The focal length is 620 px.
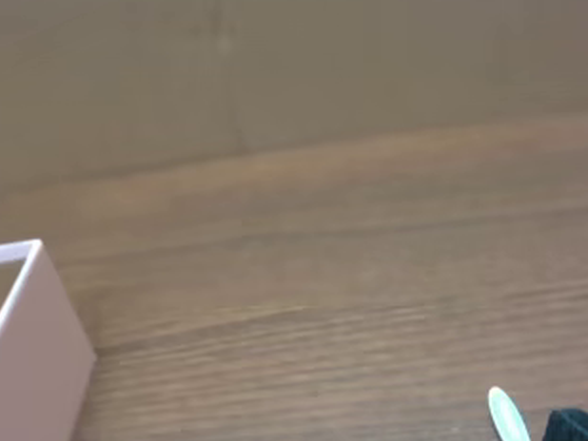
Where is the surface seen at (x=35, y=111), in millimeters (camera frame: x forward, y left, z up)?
(637, 277, 117)

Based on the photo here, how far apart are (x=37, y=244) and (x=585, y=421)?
1.121ft

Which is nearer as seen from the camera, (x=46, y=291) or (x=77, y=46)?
(x=46, y=291)

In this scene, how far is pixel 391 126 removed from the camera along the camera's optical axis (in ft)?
2.116

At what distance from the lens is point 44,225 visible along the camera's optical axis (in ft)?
1.986

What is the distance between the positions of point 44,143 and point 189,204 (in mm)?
197

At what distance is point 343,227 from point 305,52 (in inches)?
7.57

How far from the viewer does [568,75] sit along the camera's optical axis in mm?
612

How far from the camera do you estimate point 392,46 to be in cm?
60.0

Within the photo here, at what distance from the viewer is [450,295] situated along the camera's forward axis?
16.87 inches

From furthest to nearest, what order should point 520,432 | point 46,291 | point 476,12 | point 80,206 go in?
1. point 80,206
2. point 476,12
3. point 46,291
4. point 520,432

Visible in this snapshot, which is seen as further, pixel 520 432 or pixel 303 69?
pixel 303 69

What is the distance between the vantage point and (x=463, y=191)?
53.6cm

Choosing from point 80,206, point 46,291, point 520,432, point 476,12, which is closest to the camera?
point 520,432

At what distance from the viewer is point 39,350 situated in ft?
1.125

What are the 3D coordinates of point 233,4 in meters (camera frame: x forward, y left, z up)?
(0.578, 0.058, 0.204)

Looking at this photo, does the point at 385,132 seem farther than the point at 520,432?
Yes

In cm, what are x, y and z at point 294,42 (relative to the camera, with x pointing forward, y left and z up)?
(59.8, 0.1, 17.2)

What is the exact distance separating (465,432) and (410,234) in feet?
0.617

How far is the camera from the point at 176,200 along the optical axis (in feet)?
1.979

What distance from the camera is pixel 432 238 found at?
485 millimetres

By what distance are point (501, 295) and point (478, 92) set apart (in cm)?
27.1

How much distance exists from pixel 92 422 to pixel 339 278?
0.655 ft
